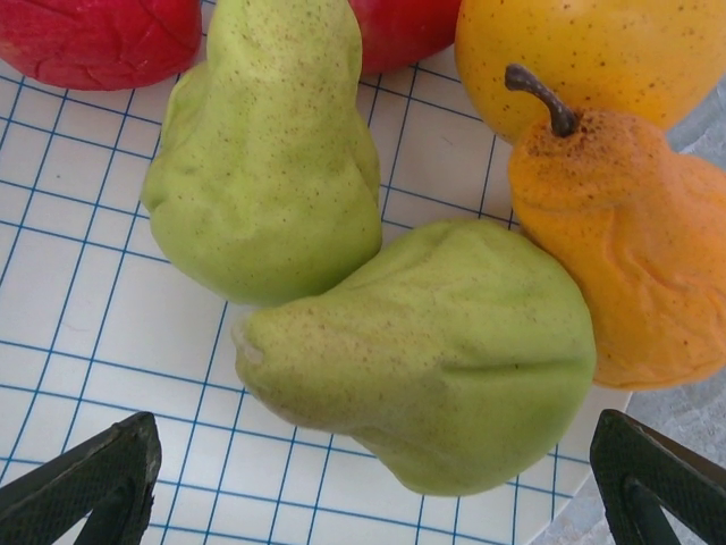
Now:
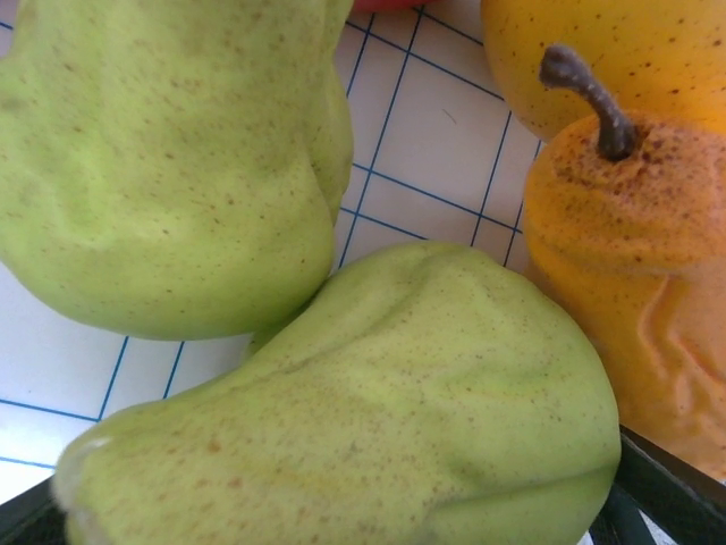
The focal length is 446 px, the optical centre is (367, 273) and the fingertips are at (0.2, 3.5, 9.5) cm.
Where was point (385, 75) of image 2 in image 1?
[393, 115]
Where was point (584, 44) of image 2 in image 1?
[530, 65]
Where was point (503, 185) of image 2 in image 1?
[494, 190]
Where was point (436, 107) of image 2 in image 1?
[435, 134]
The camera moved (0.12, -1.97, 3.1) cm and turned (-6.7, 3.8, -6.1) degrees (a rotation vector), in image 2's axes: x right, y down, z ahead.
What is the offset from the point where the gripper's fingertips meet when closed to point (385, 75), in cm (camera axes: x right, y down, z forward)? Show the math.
Match in image 1: (393, 115)
Lens distortion: small, but there's too little parallax to triangulate reliably
Depth by eye ≈ 12.2 cm
Right of the camera = (x - centre x) × depth / focal length = (385 - 367) × 12.2 / 446 = 0.5 cm
Down from the camera = (y - centre y) × depth / focal length = (75 - 273) × 12.2 / 446 = -5.4 cm
Offset = (right, down, depth) - fingertips = (0.5, -5.4, 12.2) - (0.2, 3.5, 9.5) = (0.3, -8.9, 2.7) cm
Is that point where the fingertips would close? no
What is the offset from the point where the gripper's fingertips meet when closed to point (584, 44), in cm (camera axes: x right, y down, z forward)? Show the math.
Match in image 1: (530, 65)
Lens distortion: small
Corrected for the turn = (530, 65) rotated by (6.7, -3.8, 6.1) degrees = (531, 22)
Parallax in x = 531 - 584 = -53 px
Pixels from centre = 531 - 367 = 164 px
Depth = (focal length × move right - pixels from centre × move ahead) / parallax = (446 × 0.12 - 164 × 3.1) / (-53) = (53.52 - 508.4) / (-53) = -454.88 / (-53) = 8.6 cm
Right of the camera = (x - centre x) × depth / focal length = (584 - 367) × 8.6 / 446 = 4.2 cm
Down from the camera = (y - centre y) × depth / focal length = (44 - 273) × 8.6 / 446 = -4.4 cm
Offset = (right, down, depth) - fingertips = (4.2, -4.4, 8.6) - (0.2, 3.5, 9.5) = (4.0, -7.9, -0.9) cm
Is that point where the fingertips would close? no
